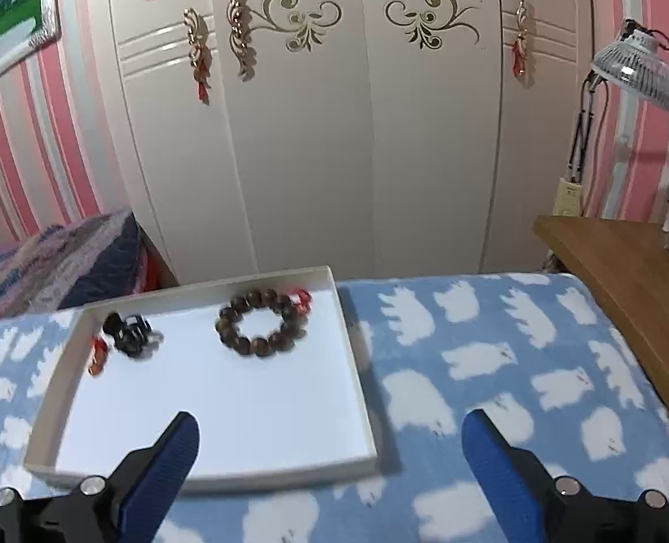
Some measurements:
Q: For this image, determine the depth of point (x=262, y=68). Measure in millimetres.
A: Point (x=262, y=68) sits about 849 millimetres away.
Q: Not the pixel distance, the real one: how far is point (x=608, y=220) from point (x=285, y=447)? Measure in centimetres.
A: 75.3 centimetres or so.
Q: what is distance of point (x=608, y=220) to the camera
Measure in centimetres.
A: 58.8 centimetres, roughly.
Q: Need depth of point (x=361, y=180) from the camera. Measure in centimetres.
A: 106.1 centimetres from the camera.
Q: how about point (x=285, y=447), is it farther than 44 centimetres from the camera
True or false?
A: false
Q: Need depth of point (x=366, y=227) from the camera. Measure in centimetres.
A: Its depth is about 115.2 centimetres.
